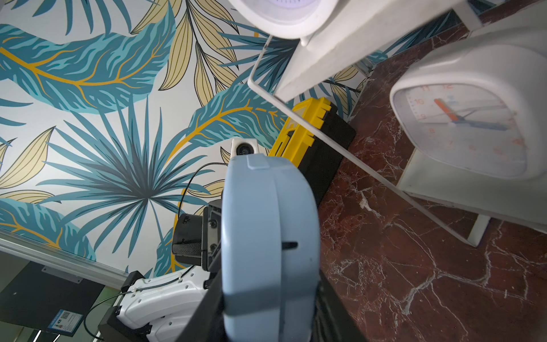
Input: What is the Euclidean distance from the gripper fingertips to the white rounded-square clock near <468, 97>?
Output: ~16.4 cm.
